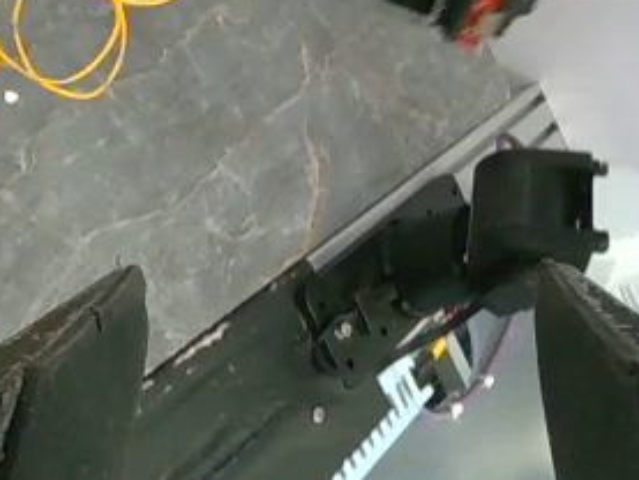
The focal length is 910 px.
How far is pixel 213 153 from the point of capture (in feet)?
1.697

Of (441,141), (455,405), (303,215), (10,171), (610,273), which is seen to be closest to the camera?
(10,171)

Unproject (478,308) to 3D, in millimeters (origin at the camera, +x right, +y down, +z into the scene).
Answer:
(94, 40, 538)

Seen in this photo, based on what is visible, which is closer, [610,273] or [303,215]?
[610,273]

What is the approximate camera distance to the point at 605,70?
0.787 metres

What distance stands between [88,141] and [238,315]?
0.125m

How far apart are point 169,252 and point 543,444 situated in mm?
363

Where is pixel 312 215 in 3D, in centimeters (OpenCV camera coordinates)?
(-0.4, -1.6, 56.7)

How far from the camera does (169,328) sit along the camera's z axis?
1.541 feet

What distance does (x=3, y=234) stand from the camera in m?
0.414

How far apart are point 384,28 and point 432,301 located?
0.724 feet

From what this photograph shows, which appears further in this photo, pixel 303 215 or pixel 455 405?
pixel 455 405

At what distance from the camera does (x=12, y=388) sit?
0.317ft

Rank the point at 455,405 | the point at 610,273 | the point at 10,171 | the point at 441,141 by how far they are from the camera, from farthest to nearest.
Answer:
the point at 441,141 > the point at 455,405 > the point at 610,273 > the point at 10,171

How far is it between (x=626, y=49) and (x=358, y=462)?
0.443m

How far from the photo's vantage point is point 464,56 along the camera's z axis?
74.6 centimetres

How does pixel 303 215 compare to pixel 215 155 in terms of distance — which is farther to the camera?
pixel 303 215

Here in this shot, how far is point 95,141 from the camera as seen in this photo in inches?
18.10

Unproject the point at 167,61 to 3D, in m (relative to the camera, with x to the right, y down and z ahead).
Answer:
(-0.085, -0.101, 0.506)

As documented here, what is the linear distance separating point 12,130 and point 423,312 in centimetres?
28.4

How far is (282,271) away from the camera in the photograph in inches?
21.19

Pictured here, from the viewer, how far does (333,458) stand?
0.532 metres

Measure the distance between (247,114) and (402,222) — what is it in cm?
12.6
